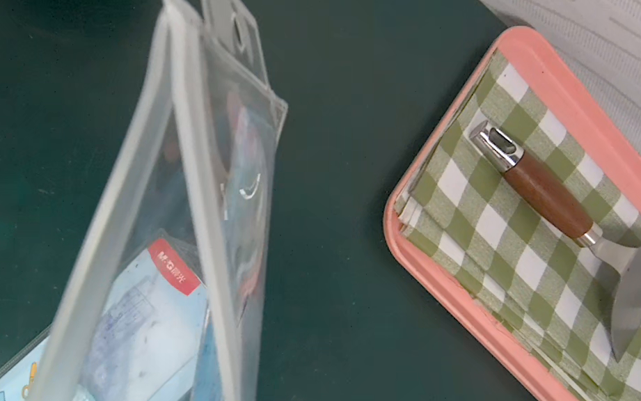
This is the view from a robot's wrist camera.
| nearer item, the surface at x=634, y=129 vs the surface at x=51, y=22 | surface at x=51, y=22 |
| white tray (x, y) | not in this picture |
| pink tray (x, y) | x=402, y=200 |
